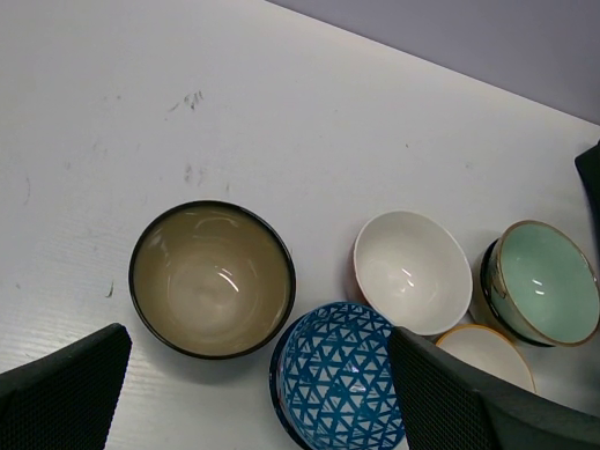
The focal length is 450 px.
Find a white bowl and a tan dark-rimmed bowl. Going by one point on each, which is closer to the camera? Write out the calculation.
White bowl: pixel (413, 272), depth ≈ 44.0 cm
Tan dark-rimmed bowl: pixel (210, 277), depth ≈ 38.2 cm
Comparison: 38.2 < 44.0
Closer: tan dark-rimmed bowl
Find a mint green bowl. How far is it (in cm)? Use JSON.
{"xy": [542, 282], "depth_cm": 45.0}
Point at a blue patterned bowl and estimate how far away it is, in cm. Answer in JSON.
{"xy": [339, 401], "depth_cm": 37.5}
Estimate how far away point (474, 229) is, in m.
0.51
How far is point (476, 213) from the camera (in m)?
0.52
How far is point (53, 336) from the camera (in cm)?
34.9
